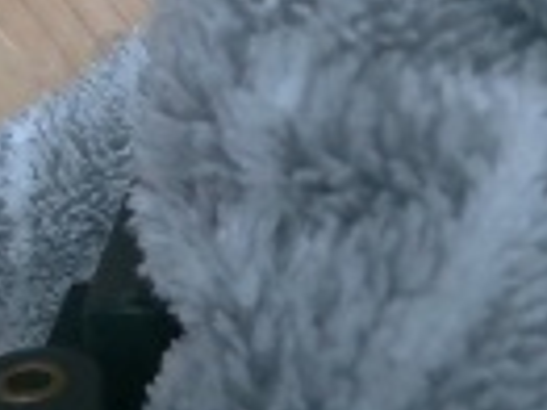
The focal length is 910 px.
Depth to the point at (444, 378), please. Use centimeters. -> 6.6 cm
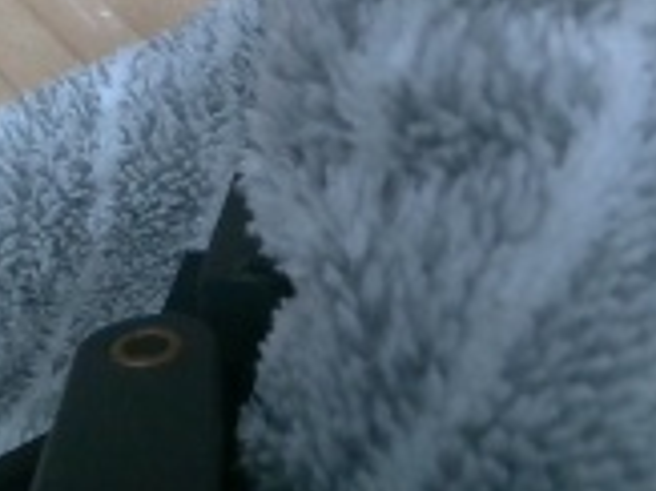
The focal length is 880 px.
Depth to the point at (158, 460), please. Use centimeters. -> 6.3 cm
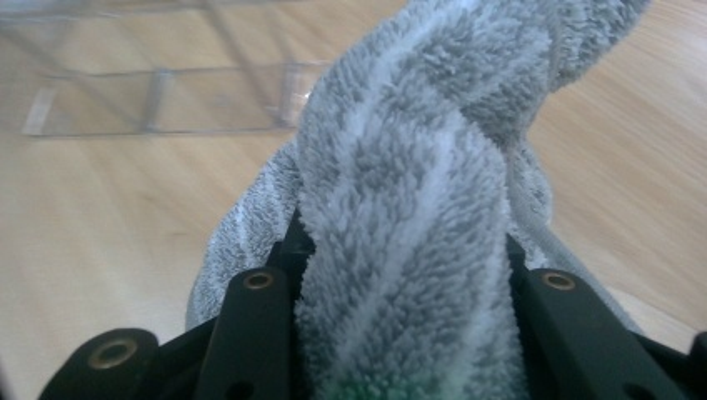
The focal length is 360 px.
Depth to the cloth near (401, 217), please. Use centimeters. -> 6.9 cm
